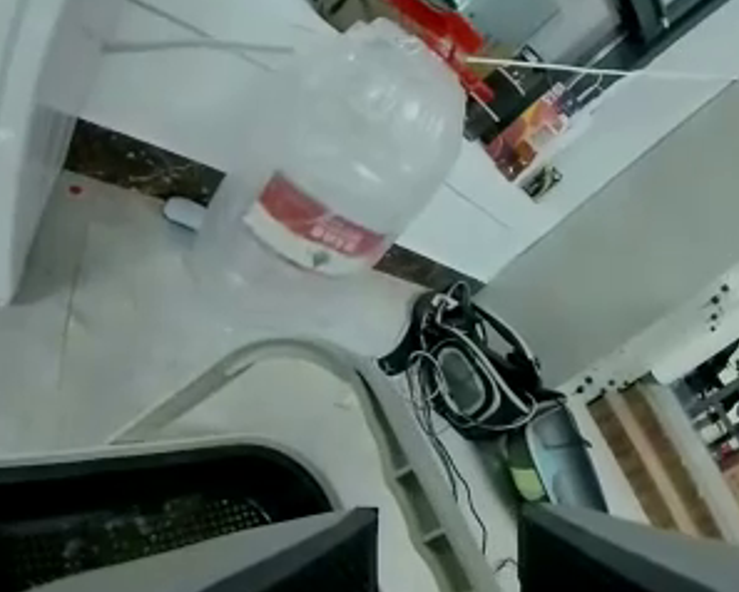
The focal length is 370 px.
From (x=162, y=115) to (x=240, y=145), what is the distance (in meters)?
0.131

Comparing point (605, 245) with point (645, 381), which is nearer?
point (605, 245)

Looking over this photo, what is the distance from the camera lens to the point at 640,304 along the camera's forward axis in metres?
0.806

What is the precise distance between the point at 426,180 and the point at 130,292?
433 mm

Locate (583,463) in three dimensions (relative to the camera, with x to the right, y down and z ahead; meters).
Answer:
(0.520, 0.422, 0.772)

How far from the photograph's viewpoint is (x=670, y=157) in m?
0.797

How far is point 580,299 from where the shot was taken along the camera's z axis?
933mm

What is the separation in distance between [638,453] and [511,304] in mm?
950

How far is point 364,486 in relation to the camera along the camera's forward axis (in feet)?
1.722

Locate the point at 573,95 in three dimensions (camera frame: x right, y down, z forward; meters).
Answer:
(0.524, -0.561, 0.856)

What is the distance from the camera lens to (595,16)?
0.939m

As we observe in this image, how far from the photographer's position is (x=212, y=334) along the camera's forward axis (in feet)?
1.800

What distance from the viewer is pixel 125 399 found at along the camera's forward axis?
16.25 inches

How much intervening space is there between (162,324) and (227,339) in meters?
0.095

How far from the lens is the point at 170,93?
0.521m

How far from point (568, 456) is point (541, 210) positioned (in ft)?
2.278

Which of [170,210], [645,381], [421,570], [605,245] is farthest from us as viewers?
[645,381]

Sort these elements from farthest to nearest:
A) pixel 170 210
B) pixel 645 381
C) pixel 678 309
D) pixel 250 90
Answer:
pixel 645 381 > pixel 678 309 > pixel 170 210 > pixel 250 90

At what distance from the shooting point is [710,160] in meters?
0.710

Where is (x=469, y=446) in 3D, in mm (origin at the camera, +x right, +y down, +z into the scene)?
(201, 318, 727)

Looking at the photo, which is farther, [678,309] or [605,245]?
[605,245]

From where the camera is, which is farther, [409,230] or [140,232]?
[409,230]

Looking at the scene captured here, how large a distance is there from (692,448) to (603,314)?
122.0 centimetres
